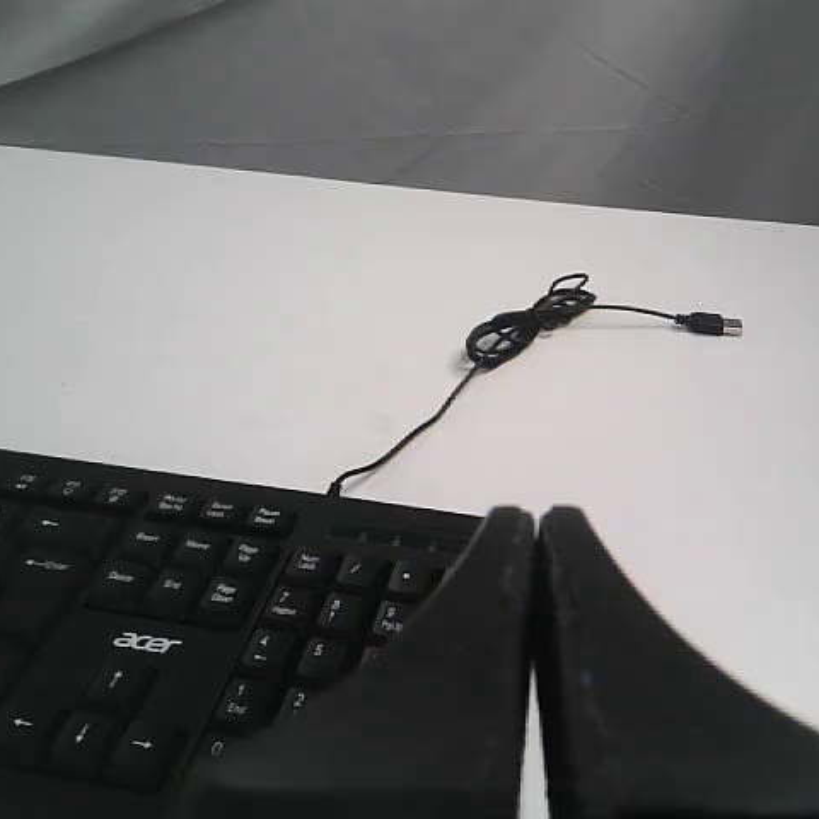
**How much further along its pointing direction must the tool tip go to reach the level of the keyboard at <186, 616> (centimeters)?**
14.9cm

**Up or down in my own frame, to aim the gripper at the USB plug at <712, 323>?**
down

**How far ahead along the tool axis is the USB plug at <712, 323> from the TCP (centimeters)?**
39.0cm

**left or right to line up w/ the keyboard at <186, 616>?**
left

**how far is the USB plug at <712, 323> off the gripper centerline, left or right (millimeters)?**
right by 118mm

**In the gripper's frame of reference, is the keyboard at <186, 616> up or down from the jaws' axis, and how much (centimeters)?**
down by 10.9cm

